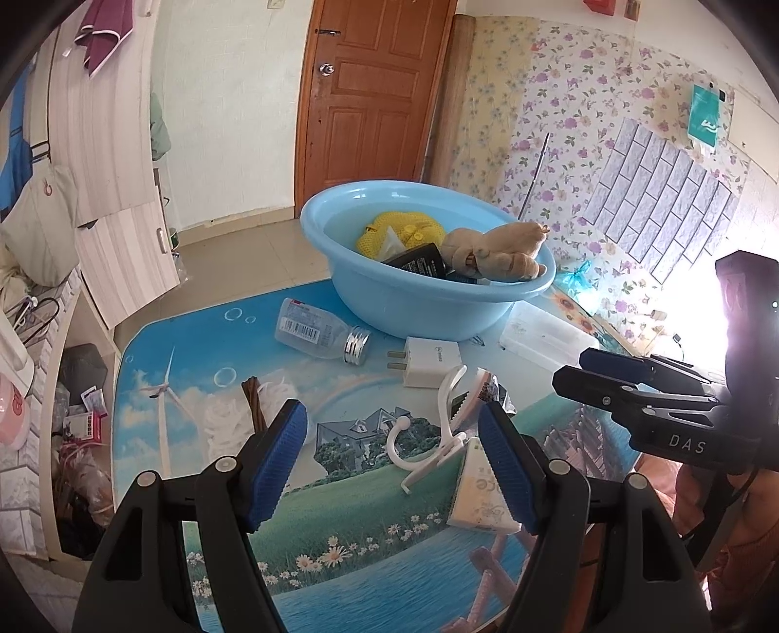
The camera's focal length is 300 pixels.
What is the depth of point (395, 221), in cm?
33.3
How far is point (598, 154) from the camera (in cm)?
94.9
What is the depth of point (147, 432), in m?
0.166
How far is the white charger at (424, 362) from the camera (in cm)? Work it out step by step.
Physical size ≈ 4.0 cm
Edges: (422, 387), (426, 339)
Size in the image = sqrt((426 - 422)^2 + (387 - 339)^2) = 48 px
Depth = focal length * physical size / size in the image = 300 * 4.0 / 48 = 25.0 cm
